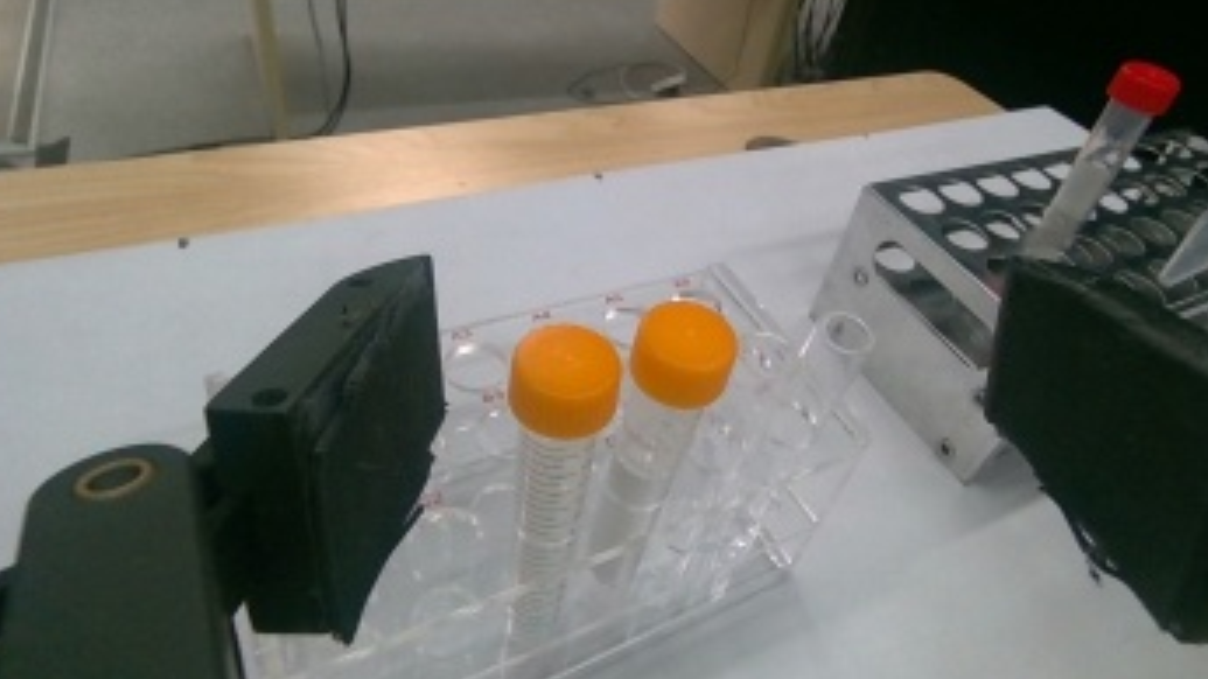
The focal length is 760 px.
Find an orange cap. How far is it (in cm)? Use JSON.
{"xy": [568, 365], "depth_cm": 14.0}
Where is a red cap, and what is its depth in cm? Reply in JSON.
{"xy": [1146, 85], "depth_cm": 27.7}
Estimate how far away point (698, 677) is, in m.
0.223
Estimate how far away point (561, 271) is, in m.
0.350
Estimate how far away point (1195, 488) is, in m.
0.068
